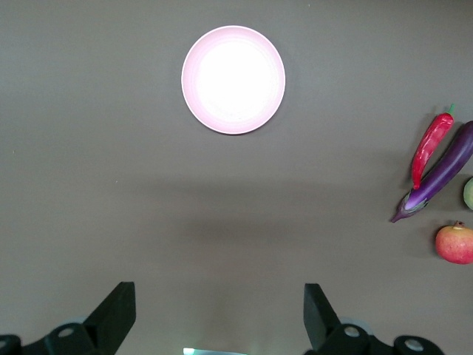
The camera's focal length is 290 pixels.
Q: Turning the image 90 degrees clockwise, in which half would the red chili pepper at pixel column 442, row 122 land, top or bottom?
A: bottom
Q: If arms enter from the left and right edges of the photo and the nearer arm always does the grasp, should the left arm take the purple eggplant?
A: no
